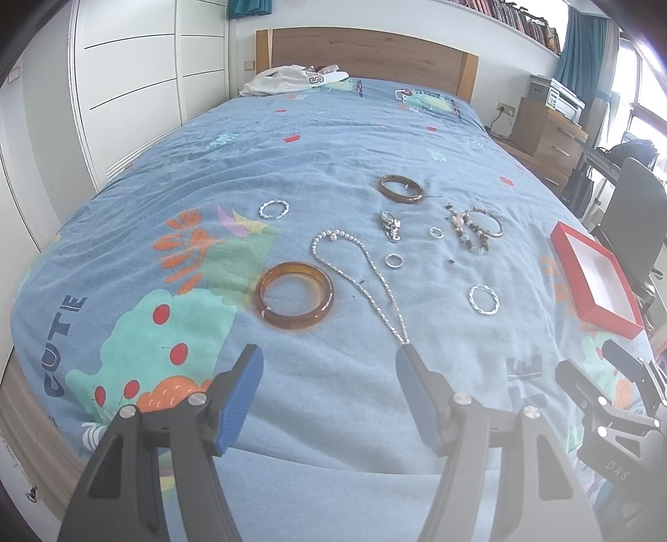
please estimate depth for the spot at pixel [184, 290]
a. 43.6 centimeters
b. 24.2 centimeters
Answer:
b.
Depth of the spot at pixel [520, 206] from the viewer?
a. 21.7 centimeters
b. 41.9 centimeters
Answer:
b.
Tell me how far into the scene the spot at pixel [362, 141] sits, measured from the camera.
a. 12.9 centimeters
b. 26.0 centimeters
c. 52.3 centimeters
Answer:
c.
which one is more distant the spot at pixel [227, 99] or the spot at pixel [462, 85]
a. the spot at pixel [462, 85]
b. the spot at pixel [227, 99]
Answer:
b.
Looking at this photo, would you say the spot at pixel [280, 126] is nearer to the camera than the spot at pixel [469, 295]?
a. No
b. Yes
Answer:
a.
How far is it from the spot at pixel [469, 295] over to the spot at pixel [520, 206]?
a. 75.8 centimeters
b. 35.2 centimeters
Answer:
b.
